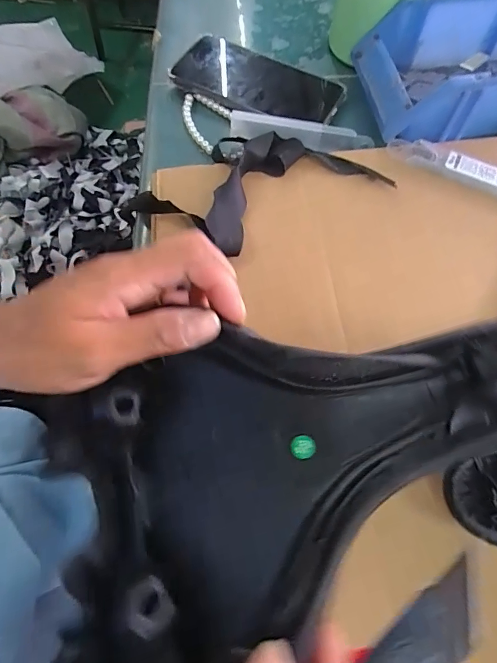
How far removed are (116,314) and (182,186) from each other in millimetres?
203

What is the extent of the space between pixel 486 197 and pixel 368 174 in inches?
3.65

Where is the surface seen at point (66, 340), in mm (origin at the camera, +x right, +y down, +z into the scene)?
(-78, 2, 185)

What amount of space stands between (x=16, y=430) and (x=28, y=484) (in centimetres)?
4.9

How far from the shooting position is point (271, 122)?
1.093ft

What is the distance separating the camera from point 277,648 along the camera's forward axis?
0.17 meters

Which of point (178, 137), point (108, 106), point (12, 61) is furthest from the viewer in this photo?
point (108, 106)

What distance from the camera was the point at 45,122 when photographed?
3.805 feet

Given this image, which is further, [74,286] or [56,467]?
[56,467]

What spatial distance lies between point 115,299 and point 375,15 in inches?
15.22

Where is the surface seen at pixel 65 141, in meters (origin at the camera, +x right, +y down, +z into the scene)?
(-0.525, -0.546, 1.122)

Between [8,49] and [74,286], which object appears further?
[8,49]

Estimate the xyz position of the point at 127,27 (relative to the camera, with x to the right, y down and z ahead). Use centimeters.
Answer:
(-47.0, -117.9, 143.8)

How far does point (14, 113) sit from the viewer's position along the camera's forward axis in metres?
1.07

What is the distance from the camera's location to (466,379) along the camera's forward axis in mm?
195

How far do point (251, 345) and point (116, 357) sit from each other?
63 millimetres

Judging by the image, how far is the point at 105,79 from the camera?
1480mm

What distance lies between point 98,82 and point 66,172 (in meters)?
0.54

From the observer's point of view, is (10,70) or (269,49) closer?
(269,49)

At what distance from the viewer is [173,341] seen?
0.652 ft

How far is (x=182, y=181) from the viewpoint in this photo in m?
0.35

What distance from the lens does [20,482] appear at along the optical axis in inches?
14.10

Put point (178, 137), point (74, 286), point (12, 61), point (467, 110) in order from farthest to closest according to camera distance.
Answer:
point (12, 61) > point (178, 137) > point (467, 110) > point (74, 286)
